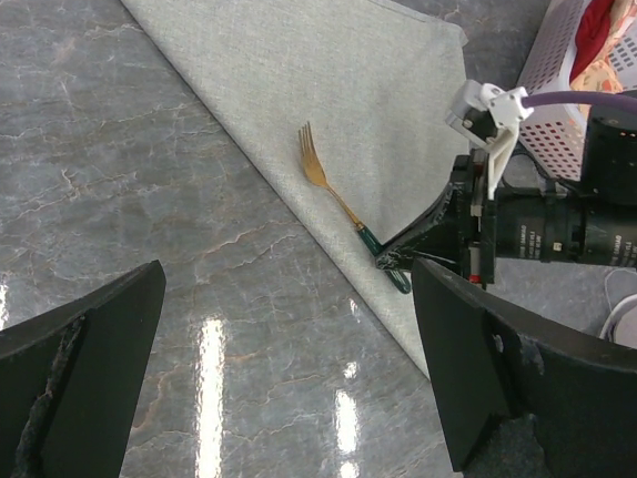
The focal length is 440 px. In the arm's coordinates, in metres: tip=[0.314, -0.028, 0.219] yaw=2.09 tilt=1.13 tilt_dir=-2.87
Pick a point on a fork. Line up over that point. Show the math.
Fork: pixel (313, 169)
Where the gripper would land: (162, 287)
Offset right in the picture ~ 0.130 m
Offset up in the picture ~ 0.108 m
Picture right, in the arm's axes = (cos(yaw), sin(yaw)) = (cos(2.09), sin(2.09)) = (-0.496, 0.868)
Picture up, in the arm's axes = (-sin(yaw), cos(yaw)) = (-0.868, -0.496)
Move = offset right * picture right + offset up * picture up = 0.130 * (-0.496, 0.868) + 0.108 * (-0.868, -0.496) = (-0.158, 0.059) m
New position = tip + move = (0.314, -0.028) + (-0.158, 0.059) = (0.156, 0.031) m
Distance to move = sqrt((-0.158)**2 + 0.059**2) = 0.169 m
Lined up already (within 0.02 m)? 0.169 >= 0.02, so no
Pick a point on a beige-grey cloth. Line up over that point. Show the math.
Beige-grey cloth: pixel (281, 47)
Where the gripper would land: (162, 287)
Offset right in the picture ~ 0.097 m
Offset up in the picture ~ 0.224 m
Picture right, in the arm's axes = (cos(yaw), sin(yaw)) = (cos(2.09), sin(2.09)) = (-0.496, 0.868)
Picture up, in the arm's axes = (-sin(yaw), cos(yaw)) = (-0.868, -0.496)
Move = offset right * picture right + offset up * picture up = 0.097 * (-0.496, 0.868) + 0.224 * (-0.868, -0.496) = (-0.243, -0.027) m
New position = tip + move = (0.314, -0.028) + (-0.243, -0.027) = (0.071, -0.055) m
Distance to move = sqrt((-0.243)**2 + (-0.027)**2) = 0.244 m
Lined up already (within 0.02 m)? 0.244 >= 0.02, so no
